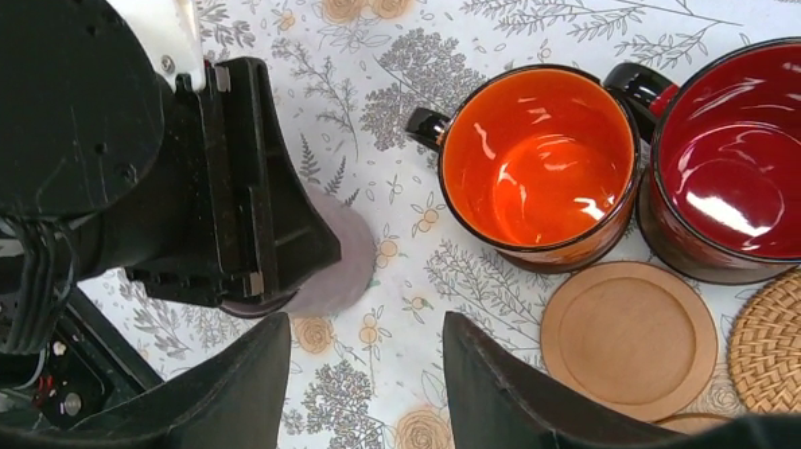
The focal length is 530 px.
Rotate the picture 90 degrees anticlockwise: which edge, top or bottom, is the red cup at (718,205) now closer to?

top

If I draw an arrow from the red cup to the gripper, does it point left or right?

left

